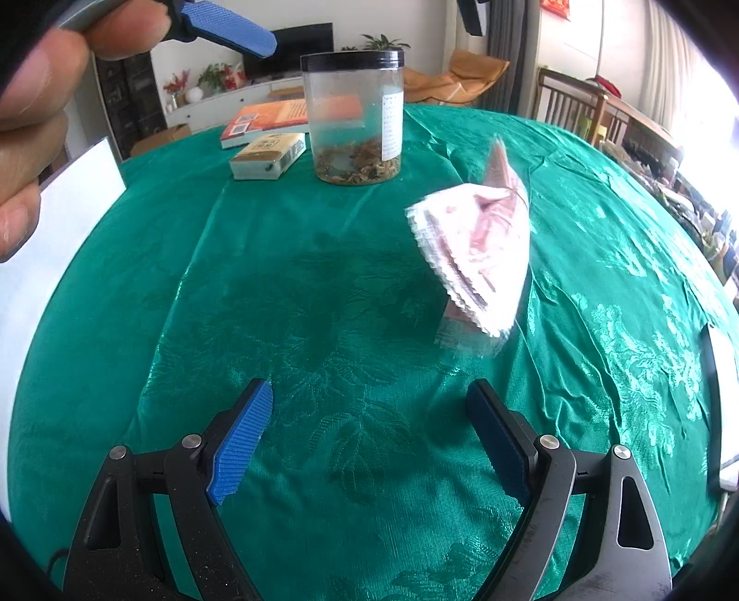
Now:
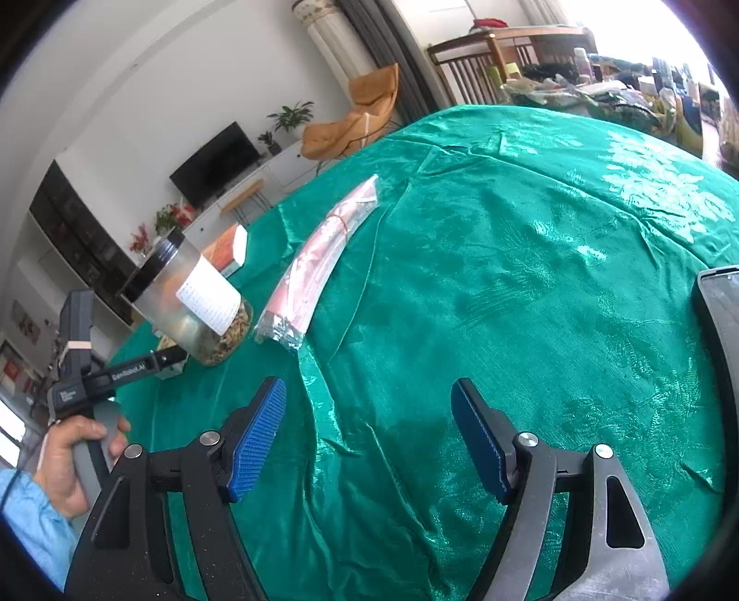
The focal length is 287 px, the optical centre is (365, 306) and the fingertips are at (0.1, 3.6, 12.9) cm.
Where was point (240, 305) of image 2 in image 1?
[400, 152]
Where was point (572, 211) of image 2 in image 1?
[652, 249]
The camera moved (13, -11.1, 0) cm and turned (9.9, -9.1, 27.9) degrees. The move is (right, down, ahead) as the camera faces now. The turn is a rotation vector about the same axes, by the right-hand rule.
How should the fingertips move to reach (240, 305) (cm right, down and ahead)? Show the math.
Same point in image 1: (400, 152)
Lens distortion: large, but it mostly cancels out here
Corrected for the turn = (400, 152) rotated by (-9.9, 9.1, -27.9) degrees = (380, 199)
Disparity in x = 380 - 240 = 140 px
Pixels from centre = 380 - 365 = 15 px
Depth = (focal length × move right - pixels from centre × move ahead) / disparity = (287 × 13 - 15 × 0) / 140 = (3731 - 0) / 140 = 3731 / 140 = 26.6 cm
Right of the camera ≈ -12.5 cm
Down from the camera ≈ -0.1 cm
From the fingertips = (right, down, depth) - fingertips = (-12.5, -0.1, 26.6) - (0.1, 3.6, 12.9) = (-12.6, -3.7, 13.7) cm
Between the fingers? no
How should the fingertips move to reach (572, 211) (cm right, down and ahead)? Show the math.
Same point in image 1: (652, 249)
Lens distortion: too large to triangulate
Estimated depth ≈ 16.1 cm
Right of the camera ≈ 15.1 cm
Down from the camera ≈ -6.9 cm
From the fingertips = (right, down, depth) - fingertips = (15.1, -6.9, 16.1) - (0.1, 3.6, 12.9) = (15.0, -10.5, 3.2) cm
Between the fingers? no
